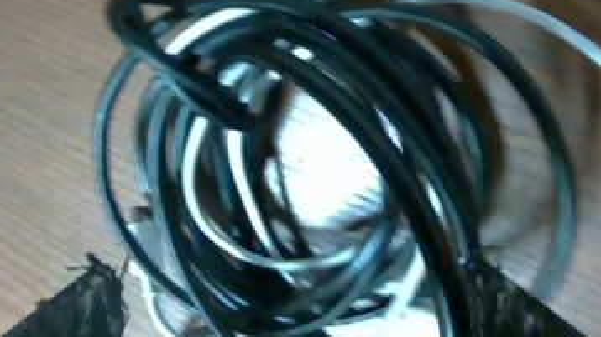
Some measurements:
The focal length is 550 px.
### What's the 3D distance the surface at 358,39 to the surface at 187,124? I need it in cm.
6.0cm

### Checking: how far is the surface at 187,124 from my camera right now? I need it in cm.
16.4cm

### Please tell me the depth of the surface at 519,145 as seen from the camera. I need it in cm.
14.6cm

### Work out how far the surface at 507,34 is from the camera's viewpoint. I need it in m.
0.137m

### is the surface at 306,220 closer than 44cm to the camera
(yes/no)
yes

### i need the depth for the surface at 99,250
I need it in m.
0.217m

